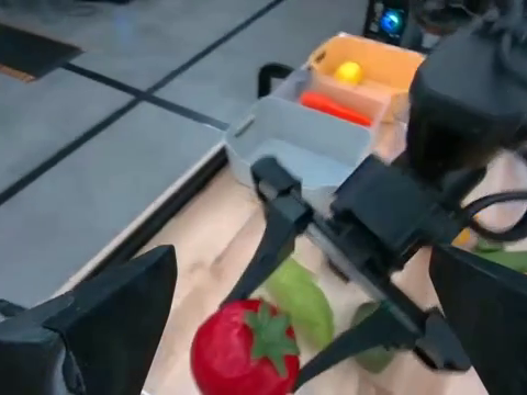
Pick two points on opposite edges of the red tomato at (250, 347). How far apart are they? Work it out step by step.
True size ≈ 6.2 cm
Endpoints: (191, 347), (295, 347)
Size in the image = 295 − 191 = 104 px
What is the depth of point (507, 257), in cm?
44.2
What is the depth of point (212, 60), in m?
2.455
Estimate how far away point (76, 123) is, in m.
2.001
